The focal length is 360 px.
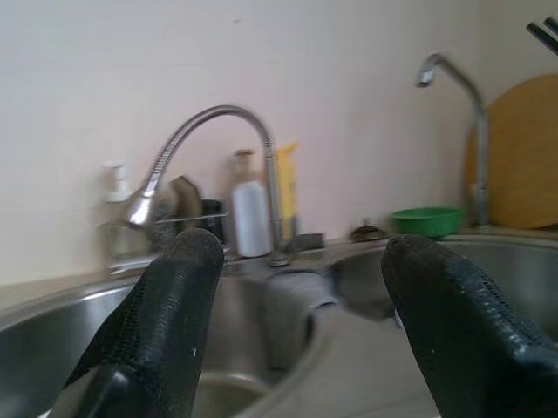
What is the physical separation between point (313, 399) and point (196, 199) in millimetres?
400

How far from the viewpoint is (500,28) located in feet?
2.580

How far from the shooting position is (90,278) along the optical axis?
58.8 cm

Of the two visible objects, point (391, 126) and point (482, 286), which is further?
point (391, 126)

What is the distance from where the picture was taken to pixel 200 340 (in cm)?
7.8

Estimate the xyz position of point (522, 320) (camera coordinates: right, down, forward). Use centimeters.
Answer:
(4.2, 1.9, 6.1)

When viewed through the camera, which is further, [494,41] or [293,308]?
[494,41]

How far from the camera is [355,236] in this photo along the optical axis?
72.2 centimetres

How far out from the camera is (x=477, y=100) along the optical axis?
0.715 meters

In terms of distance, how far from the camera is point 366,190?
77.3 centimetres

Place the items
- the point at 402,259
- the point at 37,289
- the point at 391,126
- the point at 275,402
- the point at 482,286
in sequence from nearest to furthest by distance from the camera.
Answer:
the point at 482,286
the point at 402,259
the point at 275,402
the point at 37,289
the point at 391,126

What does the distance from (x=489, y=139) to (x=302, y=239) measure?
0.476 meters

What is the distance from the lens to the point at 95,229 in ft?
2.028

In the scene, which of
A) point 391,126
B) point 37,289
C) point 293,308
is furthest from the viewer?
point 391,126

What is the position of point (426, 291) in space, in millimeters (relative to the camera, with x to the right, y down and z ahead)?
(33, 19, 79)

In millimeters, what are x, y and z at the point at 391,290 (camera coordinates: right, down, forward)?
(31, 23, 100)

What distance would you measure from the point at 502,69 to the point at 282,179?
571mm

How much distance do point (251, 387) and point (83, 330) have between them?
0.828ft

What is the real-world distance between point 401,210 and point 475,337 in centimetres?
77.6

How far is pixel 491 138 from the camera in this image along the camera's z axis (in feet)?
2.524

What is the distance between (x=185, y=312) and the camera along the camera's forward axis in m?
0.067

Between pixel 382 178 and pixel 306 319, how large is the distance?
1.535 feet

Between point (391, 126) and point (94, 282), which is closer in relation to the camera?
point (94, 282)
